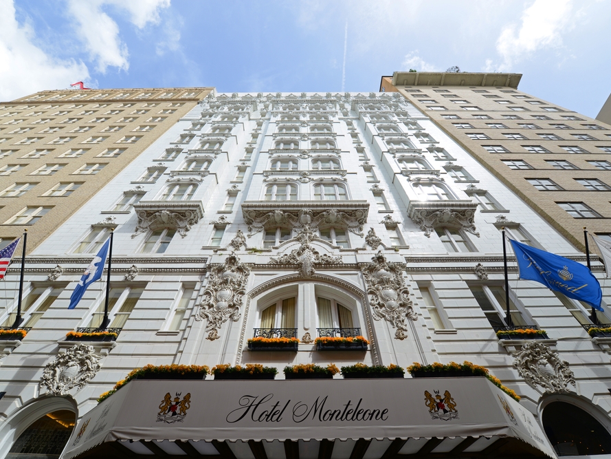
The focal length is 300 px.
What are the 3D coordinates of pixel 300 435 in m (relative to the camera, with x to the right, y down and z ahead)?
(-0.14, 5.52, 7.98)

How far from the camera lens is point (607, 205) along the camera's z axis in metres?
21.2

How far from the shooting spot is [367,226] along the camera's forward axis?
19.5 metres

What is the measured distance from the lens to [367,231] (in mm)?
19039

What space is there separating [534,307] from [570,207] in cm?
1175

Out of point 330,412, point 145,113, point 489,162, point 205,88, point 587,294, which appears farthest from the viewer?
point 205,88

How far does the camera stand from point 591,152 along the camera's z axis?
28699 mm

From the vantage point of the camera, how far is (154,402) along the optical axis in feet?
28.0

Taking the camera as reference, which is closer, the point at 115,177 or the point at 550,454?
the point at 550,454

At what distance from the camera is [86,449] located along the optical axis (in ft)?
25.3

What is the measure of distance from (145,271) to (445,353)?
15.4 meters

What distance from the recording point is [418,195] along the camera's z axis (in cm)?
2200

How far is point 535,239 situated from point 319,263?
44.5 feet

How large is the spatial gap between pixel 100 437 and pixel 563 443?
14.9m

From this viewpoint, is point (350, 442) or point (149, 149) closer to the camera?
point (350, 442)

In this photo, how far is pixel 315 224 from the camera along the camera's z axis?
19455mm

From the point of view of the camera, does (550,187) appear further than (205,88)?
No

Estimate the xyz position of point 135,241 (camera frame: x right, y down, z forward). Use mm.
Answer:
(-10692, 735, 18603)

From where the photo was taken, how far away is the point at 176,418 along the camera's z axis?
8265 millimetres

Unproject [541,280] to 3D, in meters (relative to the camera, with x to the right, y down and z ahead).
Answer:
(10.22, 2.21, 12.93)

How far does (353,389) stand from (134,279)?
1282cm

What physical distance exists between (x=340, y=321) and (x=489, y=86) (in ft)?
187

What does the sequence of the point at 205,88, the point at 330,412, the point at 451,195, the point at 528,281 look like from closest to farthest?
the point at 330,412 < the point at 528,281 < the point at 451,195 < the point at 205,88
